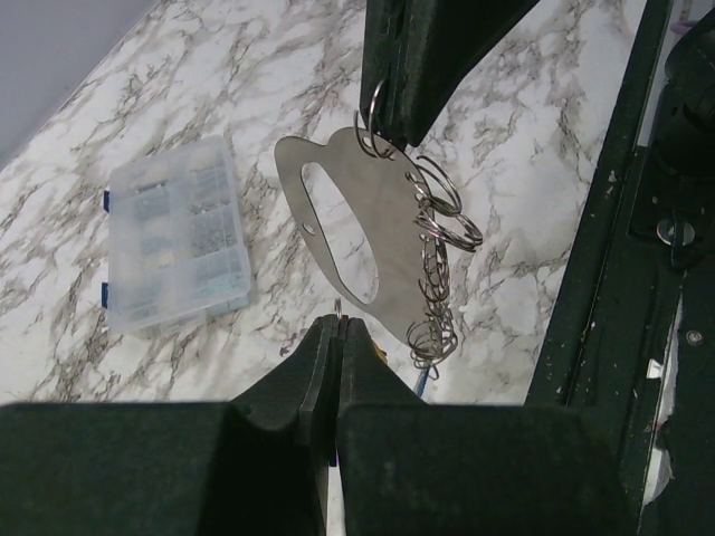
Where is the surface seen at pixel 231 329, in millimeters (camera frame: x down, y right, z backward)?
(54, -124, -419)

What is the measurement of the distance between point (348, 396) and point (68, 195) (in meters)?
0.59

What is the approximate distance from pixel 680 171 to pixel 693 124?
0.05m

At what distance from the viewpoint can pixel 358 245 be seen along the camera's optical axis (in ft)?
1.44

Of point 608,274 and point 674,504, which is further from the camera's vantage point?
point 608,274

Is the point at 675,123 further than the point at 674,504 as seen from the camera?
Yes

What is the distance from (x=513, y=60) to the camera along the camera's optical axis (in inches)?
20.50

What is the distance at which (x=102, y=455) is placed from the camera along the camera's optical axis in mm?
31

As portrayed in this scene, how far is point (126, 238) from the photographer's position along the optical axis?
1.483 feet

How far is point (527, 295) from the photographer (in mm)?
389

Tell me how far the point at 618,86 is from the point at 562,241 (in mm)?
214

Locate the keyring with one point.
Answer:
[435,274]

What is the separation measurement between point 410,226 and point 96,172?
21.51 inches

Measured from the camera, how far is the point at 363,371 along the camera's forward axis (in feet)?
0.31

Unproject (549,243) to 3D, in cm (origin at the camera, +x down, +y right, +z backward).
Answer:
(-2.8, 17.6, -40.8)

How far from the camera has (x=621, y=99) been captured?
0.47 metres

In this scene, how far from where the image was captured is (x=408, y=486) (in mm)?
30

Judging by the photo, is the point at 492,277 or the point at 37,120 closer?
the point at 492,277
